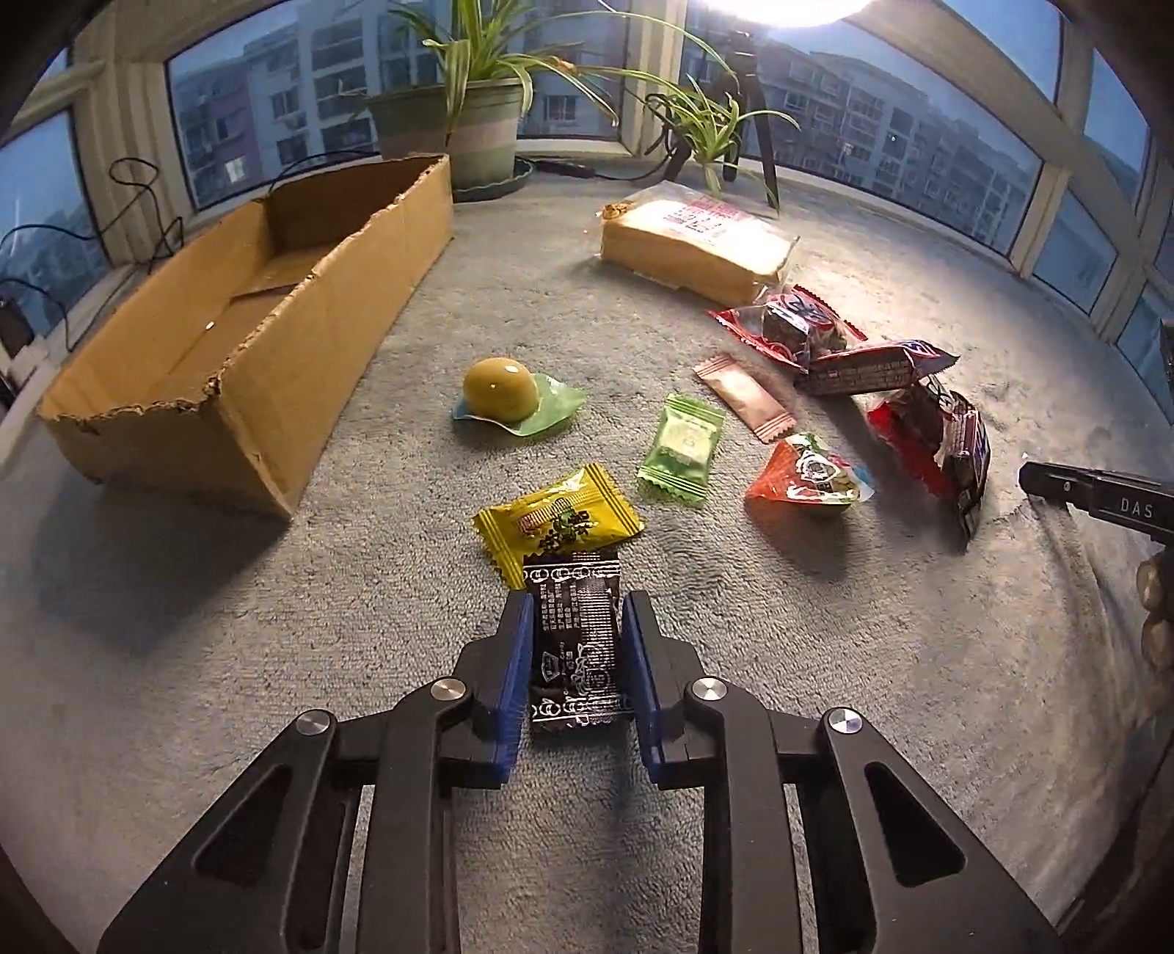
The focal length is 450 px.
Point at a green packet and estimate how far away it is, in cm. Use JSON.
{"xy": [682, 448], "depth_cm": 16.5}
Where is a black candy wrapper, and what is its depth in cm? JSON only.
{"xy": [576, 639], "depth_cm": 11.6}
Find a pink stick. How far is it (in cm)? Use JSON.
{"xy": [745, 397], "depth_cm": 18.4}
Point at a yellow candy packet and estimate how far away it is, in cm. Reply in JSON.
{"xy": [558, 522], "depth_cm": 13.7}
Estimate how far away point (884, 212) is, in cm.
50.3
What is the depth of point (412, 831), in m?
0.045
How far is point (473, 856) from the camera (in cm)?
8.5
